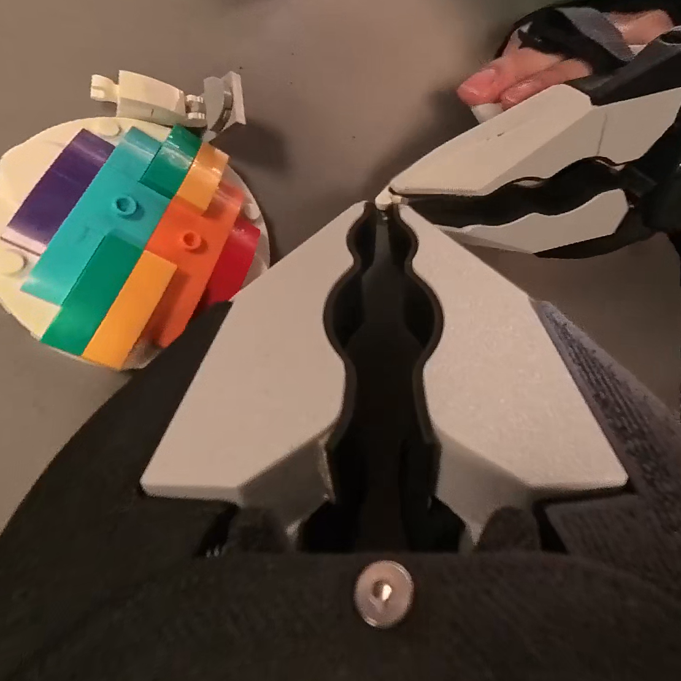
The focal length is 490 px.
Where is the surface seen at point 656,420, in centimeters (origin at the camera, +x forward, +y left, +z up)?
(7.2, -4.7, -1.1)

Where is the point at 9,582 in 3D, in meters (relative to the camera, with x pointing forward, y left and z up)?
(0.064, 0.036, -0.025)

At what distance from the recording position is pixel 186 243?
121mm

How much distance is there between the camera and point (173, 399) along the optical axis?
0.266ft

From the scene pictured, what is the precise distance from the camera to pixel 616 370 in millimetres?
79

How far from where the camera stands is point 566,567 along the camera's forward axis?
0.055m

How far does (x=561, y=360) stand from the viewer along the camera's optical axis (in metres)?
0.081

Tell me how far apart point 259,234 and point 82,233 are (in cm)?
4.4

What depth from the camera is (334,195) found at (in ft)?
0.534

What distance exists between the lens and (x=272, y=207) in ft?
0.488

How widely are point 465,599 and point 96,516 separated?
0.147 feet

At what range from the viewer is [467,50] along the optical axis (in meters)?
0.229

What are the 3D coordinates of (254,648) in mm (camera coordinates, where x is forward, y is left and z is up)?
(53, 7, -28)

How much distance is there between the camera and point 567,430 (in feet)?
0.235
